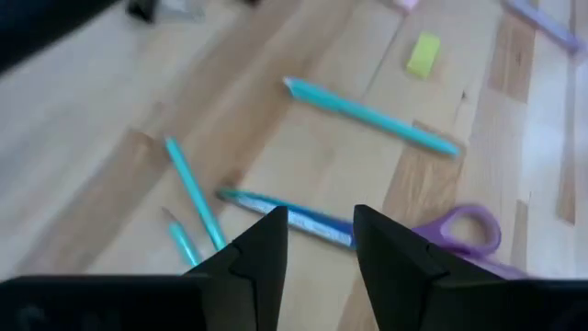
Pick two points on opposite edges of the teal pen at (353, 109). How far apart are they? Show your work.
Physical size ≈ 14.2 cm
Edge pixels: (285, 84), (459, 149)
Size in the image = √((459 − 285)² + (149 − 84)²) = 186 px
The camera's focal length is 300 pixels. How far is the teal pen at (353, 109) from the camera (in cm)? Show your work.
Depth = focal length × physical size ÷ size in the image = 300 × 14.2 ÷ 186 = 22.9 cm
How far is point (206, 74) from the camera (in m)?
0.223
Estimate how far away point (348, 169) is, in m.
0.205
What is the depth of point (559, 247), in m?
0.203
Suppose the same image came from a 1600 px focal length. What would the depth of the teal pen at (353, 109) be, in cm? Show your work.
Depth = focal length × physical size ÷ size in the image = 1600 × 14.2 ÷ 186 = 122.2 cm
